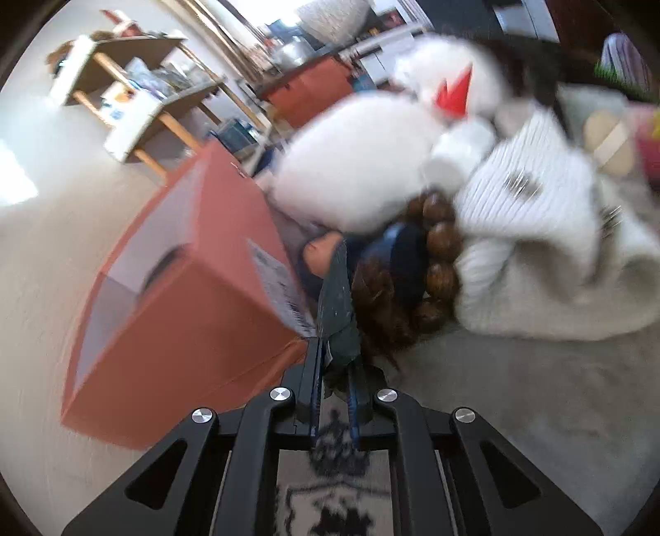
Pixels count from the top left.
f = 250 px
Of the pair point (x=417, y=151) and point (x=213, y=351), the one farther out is point (x=417, y=151).
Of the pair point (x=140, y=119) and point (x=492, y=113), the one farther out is point (x=140, y=119).
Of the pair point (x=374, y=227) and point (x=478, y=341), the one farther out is point (x=374, y=227).
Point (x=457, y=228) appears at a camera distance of 12.5 cm.
